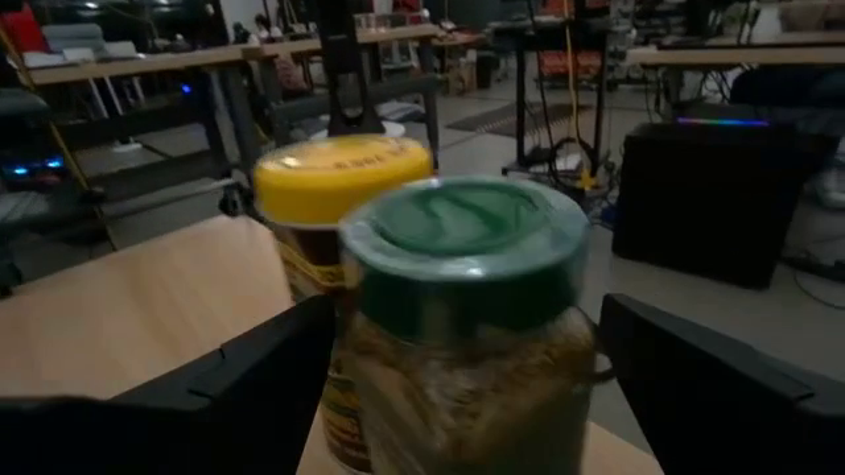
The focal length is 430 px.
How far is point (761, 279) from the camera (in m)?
1.649
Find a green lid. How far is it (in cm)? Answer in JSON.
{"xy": [497, 276], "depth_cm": 7.5}
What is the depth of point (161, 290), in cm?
27.3
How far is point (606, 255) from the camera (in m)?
2.021
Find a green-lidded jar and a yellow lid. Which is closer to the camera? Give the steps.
Green-lidded jar: at (470, 343), depth ≈ 7.9 cm
Yellow lid: at (321, 177), depth ≈ 11.2 cm
Comparison: 7.9 < 11.2
Closer: green-lidded jar
